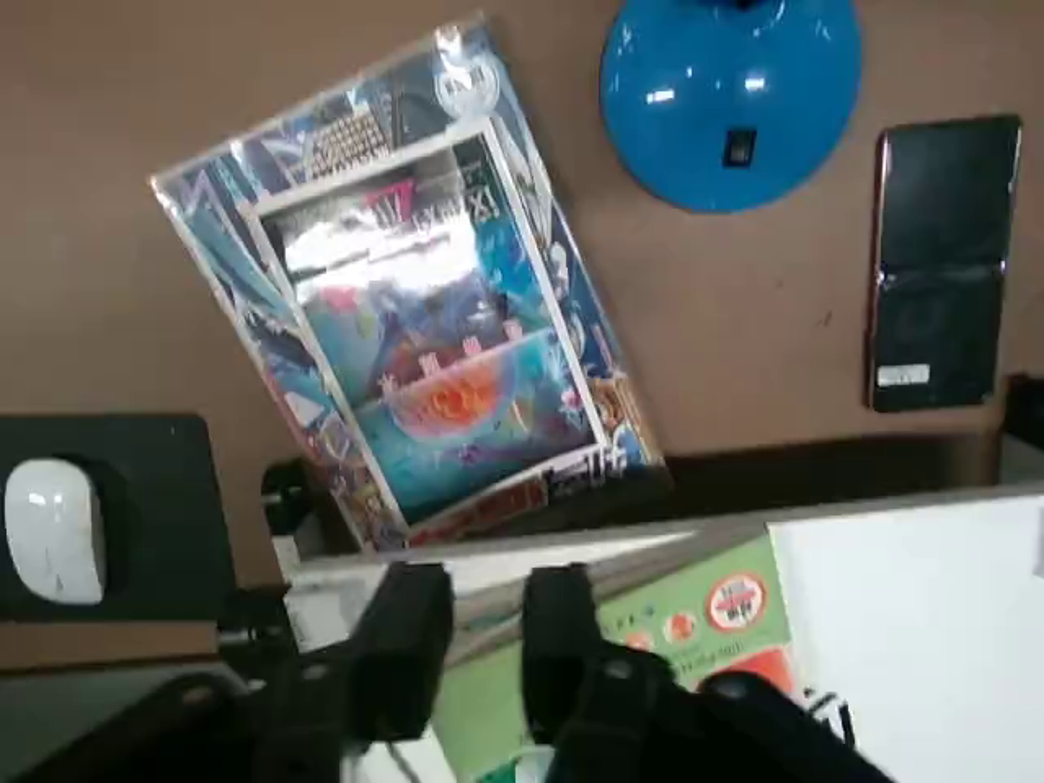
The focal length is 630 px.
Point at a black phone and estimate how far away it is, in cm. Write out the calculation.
Location: (948, 175)
Edges: (935, 406), (950, 121)
Apparent size = √((950 - 935)² + (406 - 121)²) = 285 px
True size ≈ 16.4 cm
Depth = focal length × true size / apparent size = 630 × 16.4 / 285 = 36.3 cm
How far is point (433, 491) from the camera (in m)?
0.387
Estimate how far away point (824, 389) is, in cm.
39.6
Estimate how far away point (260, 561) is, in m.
0.444
